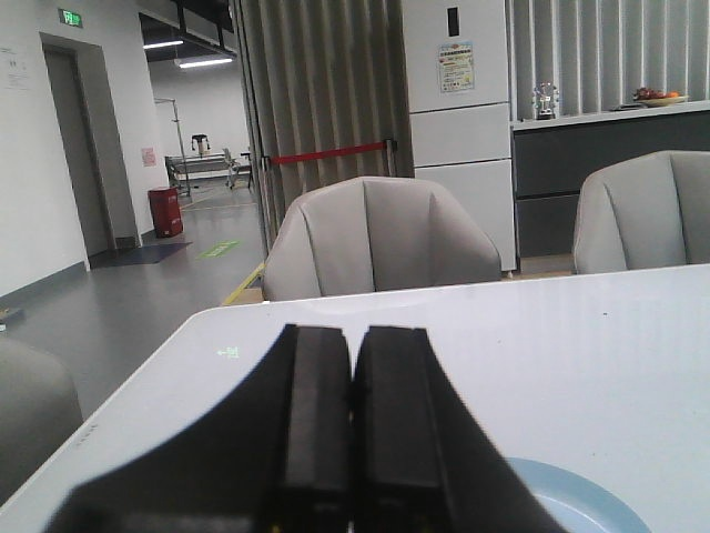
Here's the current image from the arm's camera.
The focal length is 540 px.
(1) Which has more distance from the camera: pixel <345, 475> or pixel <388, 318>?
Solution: Pixel <388, 318>.
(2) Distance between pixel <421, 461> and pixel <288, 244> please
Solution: Approximately 109.0 centimetres.
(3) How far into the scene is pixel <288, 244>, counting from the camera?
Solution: Approximately 115.3 centimetres.
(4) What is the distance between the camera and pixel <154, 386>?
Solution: Approximately 66.8 centimetres.
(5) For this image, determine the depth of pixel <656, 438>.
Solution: Approximately 45.6 centimetres.
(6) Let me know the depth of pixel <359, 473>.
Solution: Approximately 7.4 centimetres.
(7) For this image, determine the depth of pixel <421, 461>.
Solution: Approximately 7.4 centimetres.
